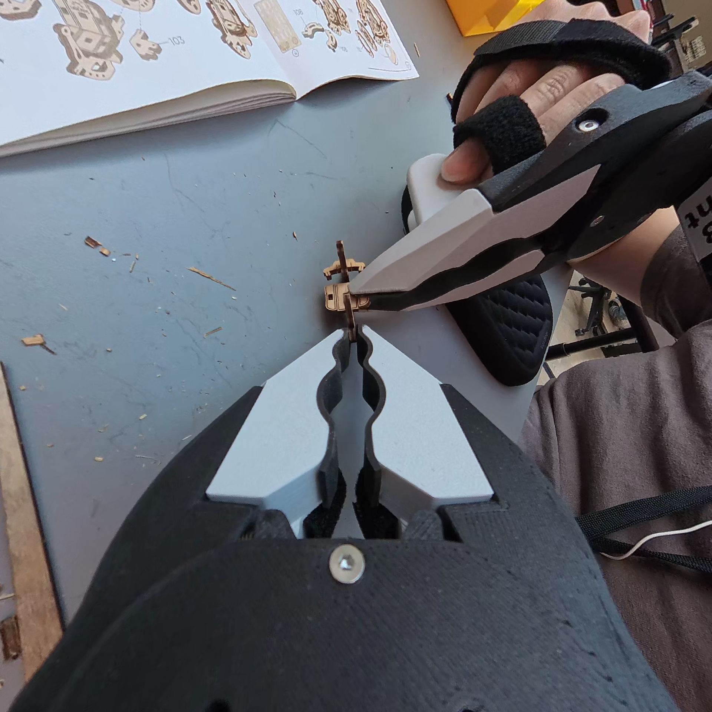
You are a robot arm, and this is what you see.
The grey table at (154, 200) and the point at (691, 228): which is further from the camera? Answer in a sentence.
That's the point at (691, 228).
depth of the point at (616, 4)
Answer in a sentence.
Its depth is about 1.057 m.
Which one is less deep in the scene, the open instruction booklet at (154, 76) or the yellow bin at (485, 19)? Answer in a sentence.
That would be the open instruction booklet.
Find the distance between the point at (356, 487) and the camera. Tell me briefly.
Close to 0.145 m.
